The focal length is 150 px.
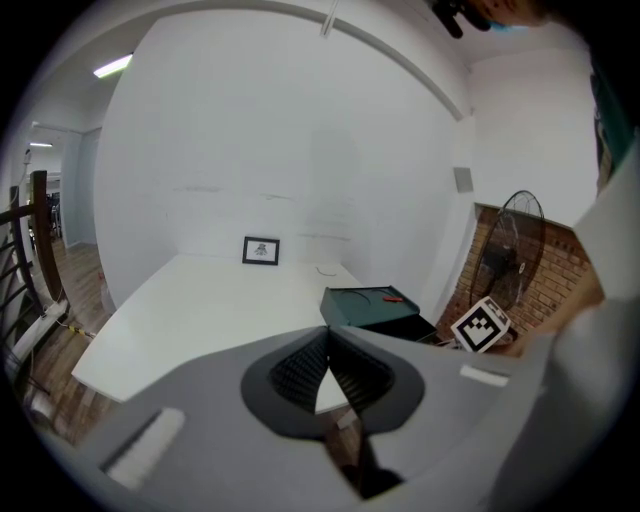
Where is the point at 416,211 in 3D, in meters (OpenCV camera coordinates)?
(0.622, -0.287, 0.872)

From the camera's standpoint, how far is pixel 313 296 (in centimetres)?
48.3

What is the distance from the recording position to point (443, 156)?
31.85 inches

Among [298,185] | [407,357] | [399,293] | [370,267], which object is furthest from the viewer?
[370,267]

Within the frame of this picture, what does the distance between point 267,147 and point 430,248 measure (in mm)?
1265

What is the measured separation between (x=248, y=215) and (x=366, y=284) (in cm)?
76.3

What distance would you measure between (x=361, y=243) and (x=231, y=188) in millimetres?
671

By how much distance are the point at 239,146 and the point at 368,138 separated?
589mm

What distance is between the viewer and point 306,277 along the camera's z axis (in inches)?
23.33

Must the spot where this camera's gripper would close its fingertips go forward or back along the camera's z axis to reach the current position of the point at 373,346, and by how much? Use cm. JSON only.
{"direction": "back", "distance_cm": 3.6}

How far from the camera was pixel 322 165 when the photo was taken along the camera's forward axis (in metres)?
0.602

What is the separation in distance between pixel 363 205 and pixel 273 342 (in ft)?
2.496

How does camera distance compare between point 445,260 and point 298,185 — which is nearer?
point 298,185

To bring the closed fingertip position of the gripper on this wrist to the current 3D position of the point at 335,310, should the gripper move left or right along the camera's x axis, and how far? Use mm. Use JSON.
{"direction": "right", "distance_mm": 25}

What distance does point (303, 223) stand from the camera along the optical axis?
2.177 feet

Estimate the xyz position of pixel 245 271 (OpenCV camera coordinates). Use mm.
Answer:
(-284, 61, 529)

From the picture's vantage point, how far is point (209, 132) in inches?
15.80

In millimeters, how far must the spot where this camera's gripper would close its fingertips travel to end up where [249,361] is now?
66

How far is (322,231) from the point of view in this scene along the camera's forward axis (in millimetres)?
707

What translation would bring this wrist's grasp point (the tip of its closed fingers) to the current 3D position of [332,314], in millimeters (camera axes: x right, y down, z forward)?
(19, 88, 234)

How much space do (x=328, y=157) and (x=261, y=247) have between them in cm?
49.1

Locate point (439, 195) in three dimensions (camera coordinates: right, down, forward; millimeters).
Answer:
(875, -444, 908)

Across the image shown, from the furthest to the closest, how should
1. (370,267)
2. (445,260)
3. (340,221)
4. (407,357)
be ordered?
(445,260) > (370,267) > (340,221) > (407,357)

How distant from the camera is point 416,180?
0.794 metres

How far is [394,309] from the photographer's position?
362 millimetres

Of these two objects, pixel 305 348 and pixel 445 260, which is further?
pixel 445 260
